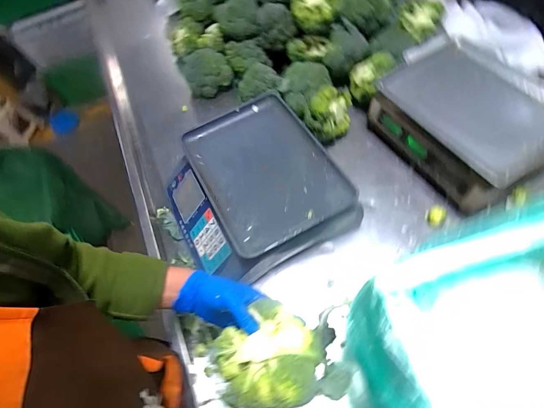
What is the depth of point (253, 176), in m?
0.60
